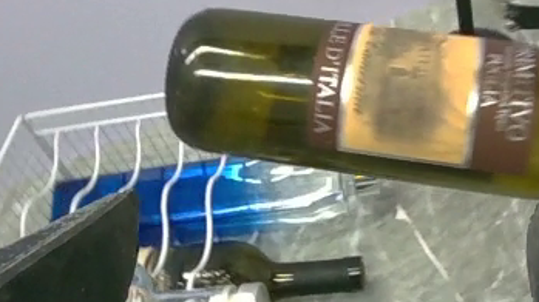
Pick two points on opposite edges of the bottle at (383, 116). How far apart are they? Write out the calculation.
True size ≈ 6.8 cm
Opposite edges: (375, 176), (395, 30)
Size in the image = √((395 − 375)² + (176 − 30)²) = 147 px
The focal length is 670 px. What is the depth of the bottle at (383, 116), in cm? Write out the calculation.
Distance = focal length × true size / size in the image = 670 × 6.8 / 147 = 31.0 cm
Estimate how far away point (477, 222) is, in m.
0.612
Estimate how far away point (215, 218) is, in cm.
62.0
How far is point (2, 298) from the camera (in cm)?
8.5
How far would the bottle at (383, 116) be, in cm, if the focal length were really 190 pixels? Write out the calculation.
Distance = focal length × true size / size in the image = 190 × 6.8 / 147 = 8.8 cm
